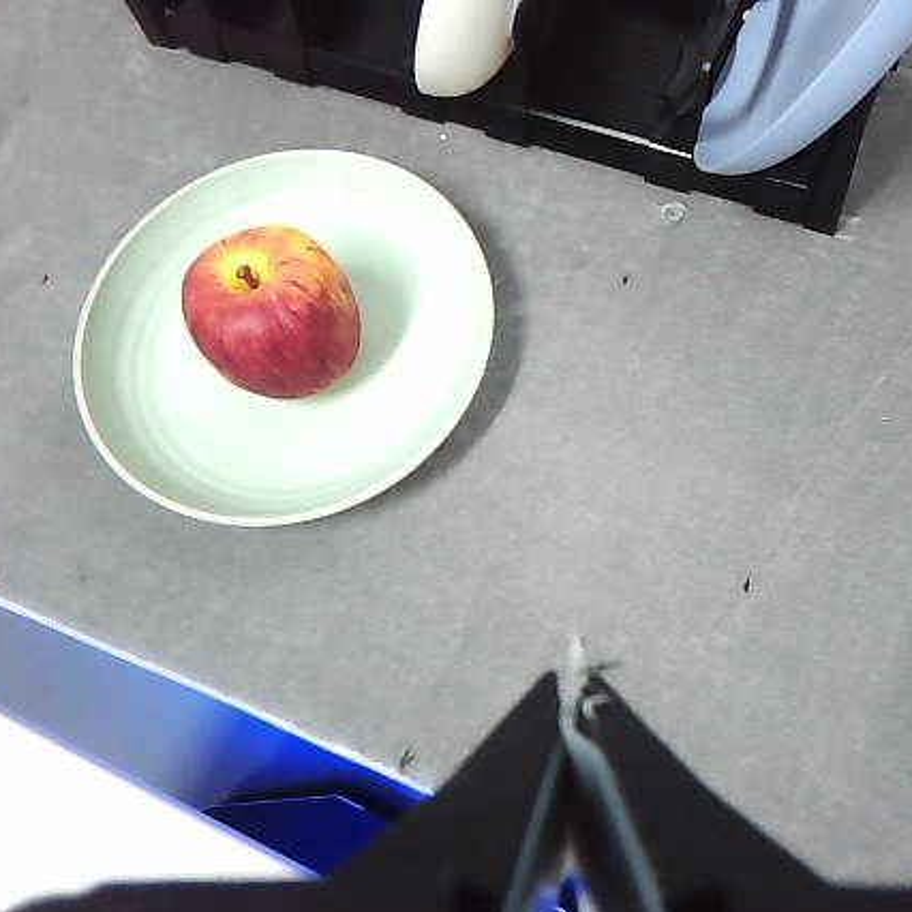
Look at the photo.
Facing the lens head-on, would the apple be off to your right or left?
Right.

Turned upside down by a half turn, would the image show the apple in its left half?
No.

